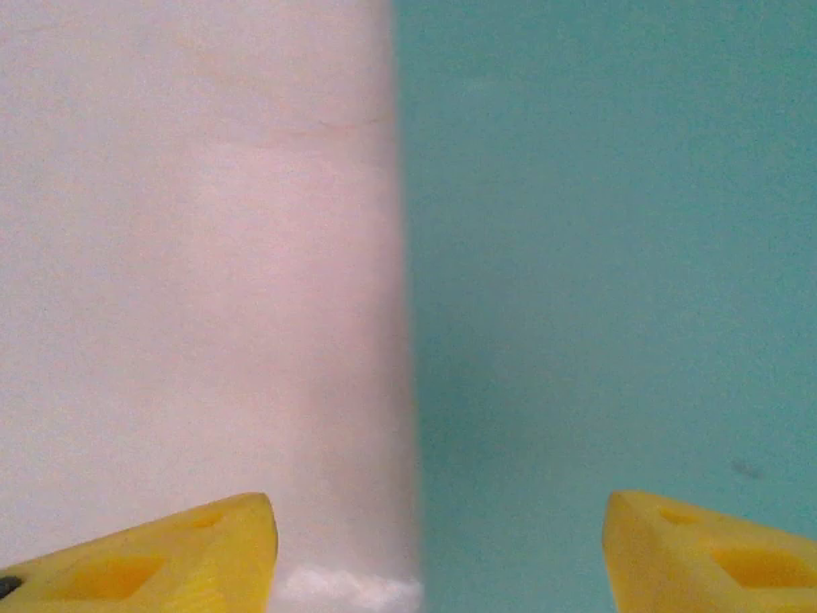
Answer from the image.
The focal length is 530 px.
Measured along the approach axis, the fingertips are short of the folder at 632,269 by 0.07 meters.
